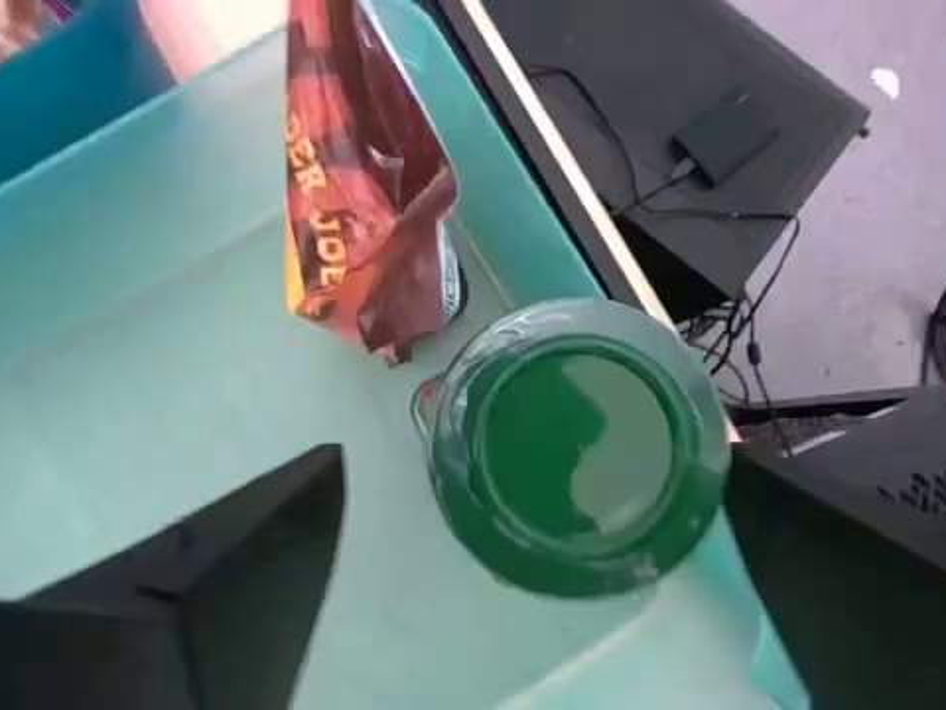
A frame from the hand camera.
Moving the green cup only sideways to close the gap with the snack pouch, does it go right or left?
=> left
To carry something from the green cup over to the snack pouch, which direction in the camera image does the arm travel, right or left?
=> left
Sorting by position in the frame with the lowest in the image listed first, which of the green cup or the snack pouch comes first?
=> the green cup
